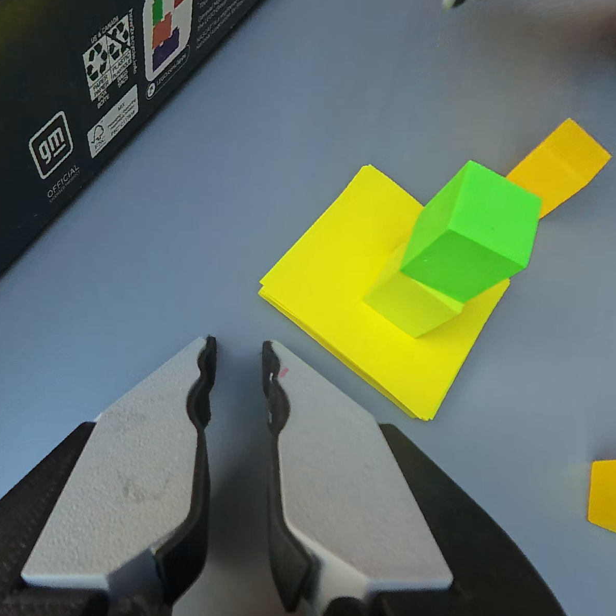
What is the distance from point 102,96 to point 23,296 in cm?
7.1

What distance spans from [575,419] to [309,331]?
12.0cm

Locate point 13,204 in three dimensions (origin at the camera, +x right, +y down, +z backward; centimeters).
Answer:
(-9.2, -3.2, -12.3)

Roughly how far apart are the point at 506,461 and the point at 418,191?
4.86 inches

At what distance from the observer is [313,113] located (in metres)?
0.21

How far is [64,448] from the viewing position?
0.08 m

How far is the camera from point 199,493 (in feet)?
0.23

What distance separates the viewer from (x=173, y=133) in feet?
0.60

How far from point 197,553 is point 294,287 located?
0.355ft

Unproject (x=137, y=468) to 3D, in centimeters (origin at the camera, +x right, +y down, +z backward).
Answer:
(-3.4, 3.2, -7.4)

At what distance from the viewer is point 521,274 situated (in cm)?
21.3

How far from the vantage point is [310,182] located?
0.20m

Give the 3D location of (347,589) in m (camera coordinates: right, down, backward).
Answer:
(0.006, 0.043, -0.059)

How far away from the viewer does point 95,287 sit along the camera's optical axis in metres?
0.14

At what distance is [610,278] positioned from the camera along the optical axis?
22.9 cm

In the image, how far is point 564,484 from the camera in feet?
0.57
